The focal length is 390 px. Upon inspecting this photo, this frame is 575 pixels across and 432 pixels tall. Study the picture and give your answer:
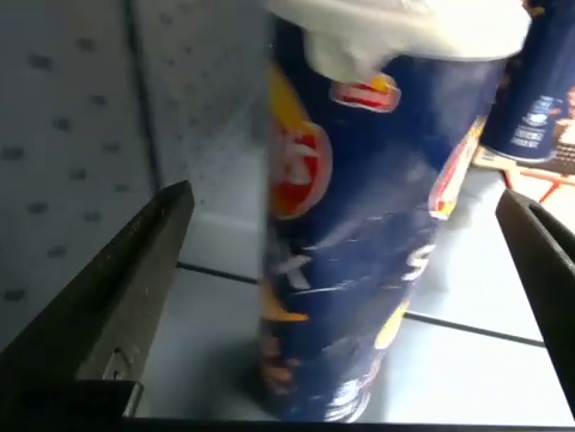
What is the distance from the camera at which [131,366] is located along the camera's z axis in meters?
0.086

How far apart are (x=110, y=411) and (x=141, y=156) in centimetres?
18.8

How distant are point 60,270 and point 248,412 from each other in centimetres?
11.6

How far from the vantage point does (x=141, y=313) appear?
0.295ft

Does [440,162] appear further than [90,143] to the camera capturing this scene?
No

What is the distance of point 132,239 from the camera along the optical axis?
0.096 meters

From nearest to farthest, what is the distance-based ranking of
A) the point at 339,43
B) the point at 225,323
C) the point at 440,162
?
the point at 339,43
the point at 440,162
the point at 225,323

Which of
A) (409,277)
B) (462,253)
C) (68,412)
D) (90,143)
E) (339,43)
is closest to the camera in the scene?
(68,412)

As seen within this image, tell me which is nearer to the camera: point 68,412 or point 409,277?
point 68,412

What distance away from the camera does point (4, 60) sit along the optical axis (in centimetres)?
13.4

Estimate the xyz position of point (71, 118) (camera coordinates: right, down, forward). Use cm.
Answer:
(-8.9, -4.0, 16.8)

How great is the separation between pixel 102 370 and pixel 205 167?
0.264m

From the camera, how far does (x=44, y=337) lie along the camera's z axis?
2.83 inches

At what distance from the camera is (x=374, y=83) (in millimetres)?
88

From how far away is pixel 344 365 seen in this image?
0.160 m

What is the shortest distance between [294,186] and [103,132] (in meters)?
0.121

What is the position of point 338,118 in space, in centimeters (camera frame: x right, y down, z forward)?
(1.3, -2.4, 9.5)

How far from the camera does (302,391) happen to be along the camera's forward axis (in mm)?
175

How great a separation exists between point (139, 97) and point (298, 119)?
14.5cm

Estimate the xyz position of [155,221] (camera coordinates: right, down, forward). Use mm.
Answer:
(-34, 1, 104)

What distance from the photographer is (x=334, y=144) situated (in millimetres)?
100

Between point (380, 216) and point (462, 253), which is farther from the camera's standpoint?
point (462, 253)

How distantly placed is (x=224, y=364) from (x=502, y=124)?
0.254 m
